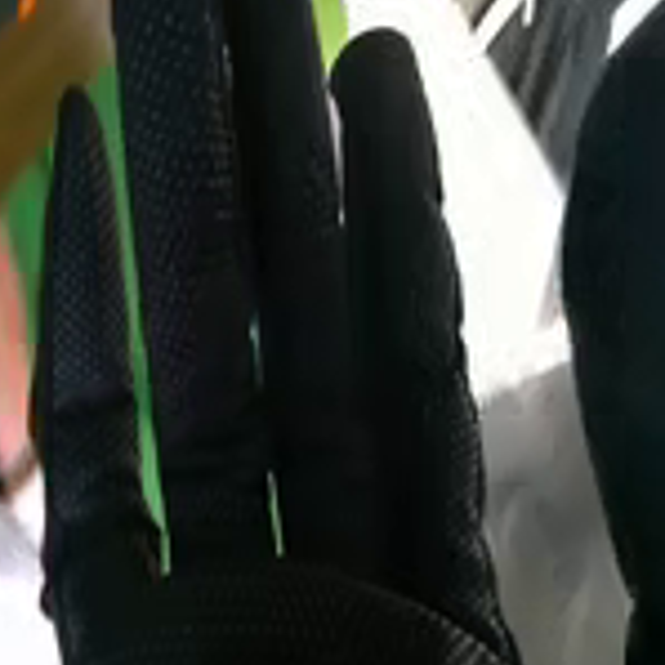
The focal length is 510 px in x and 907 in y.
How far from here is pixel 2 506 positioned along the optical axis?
0.664 m

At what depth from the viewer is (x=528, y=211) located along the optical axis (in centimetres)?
312.2

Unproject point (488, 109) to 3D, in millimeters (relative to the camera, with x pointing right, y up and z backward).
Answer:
(899, 734, -3076)

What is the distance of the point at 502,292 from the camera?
310.0cm

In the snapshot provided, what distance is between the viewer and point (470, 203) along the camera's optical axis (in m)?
3.042

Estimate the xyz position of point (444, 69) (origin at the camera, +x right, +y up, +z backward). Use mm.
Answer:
(630, 854, -3004)

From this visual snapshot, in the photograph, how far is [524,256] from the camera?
10.245 ft

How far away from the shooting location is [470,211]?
3.043m

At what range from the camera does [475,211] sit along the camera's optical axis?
3.050 m

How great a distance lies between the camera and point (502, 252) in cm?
309.1

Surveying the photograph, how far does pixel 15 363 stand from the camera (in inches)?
25.94
